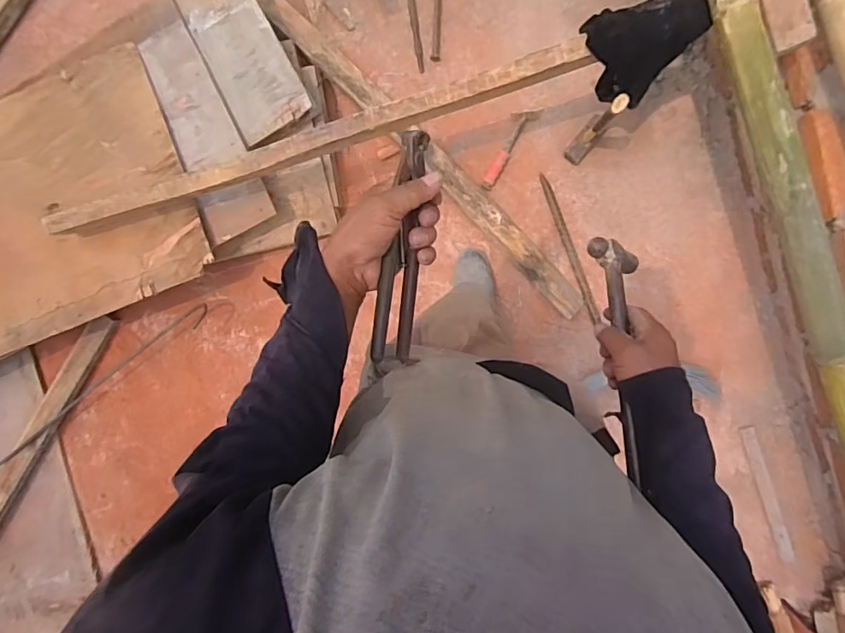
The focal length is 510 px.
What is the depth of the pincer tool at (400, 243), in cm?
50.4
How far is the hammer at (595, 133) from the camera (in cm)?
119.1
